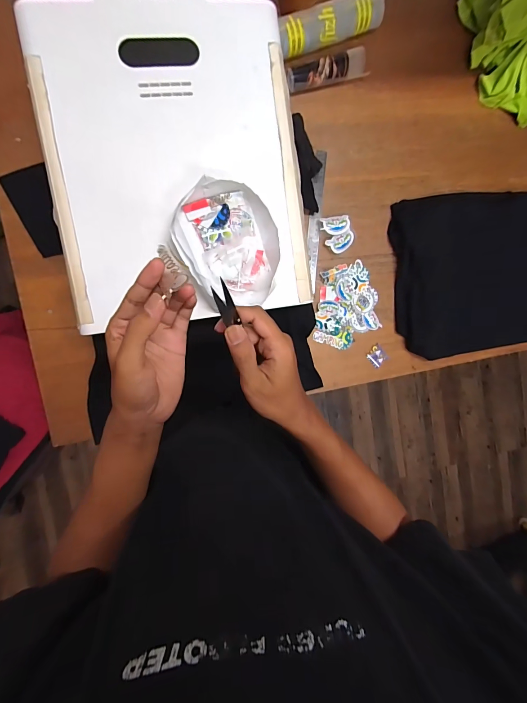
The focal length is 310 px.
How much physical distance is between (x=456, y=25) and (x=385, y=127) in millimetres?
310

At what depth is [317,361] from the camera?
750mm

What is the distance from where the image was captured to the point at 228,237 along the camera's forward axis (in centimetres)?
52.1

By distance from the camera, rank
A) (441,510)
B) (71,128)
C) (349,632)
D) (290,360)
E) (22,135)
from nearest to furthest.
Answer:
1. (349,632)
2. (290,360)
3. (71,128)
4. (22,135)
5. (441,510)

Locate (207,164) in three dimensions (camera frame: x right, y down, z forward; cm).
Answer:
(-9.6, -32.0, 54.0)

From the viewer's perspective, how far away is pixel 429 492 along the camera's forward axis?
1.770 m

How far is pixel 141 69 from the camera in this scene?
49.3 centimetres

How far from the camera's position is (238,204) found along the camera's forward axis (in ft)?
1.721

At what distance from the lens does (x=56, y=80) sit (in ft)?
1.560

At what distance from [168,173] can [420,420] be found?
1678mm

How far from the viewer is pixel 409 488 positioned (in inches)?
68.18

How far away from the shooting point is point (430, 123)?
74.0cm

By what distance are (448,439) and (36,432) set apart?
1891 millimetres

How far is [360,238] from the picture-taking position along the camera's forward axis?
29.13 inches

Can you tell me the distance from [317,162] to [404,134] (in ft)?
0.750

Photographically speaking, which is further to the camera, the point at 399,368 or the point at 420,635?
the point at 399,368

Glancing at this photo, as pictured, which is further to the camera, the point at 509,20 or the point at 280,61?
the point at 509,20

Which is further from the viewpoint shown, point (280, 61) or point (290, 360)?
point (280, 61)

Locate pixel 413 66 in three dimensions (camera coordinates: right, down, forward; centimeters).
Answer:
(34.5, -65.7, 72.5)

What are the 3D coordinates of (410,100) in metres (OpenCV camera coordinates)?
(0.343, -0.584, 0.732)

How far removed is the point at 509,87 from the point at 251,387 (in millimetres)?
963

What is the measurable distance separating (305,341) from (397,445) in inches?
49.53

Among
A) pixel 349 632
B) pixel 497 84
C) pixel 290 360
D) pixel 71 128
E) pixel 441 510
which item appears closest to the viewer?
pixel 349 632
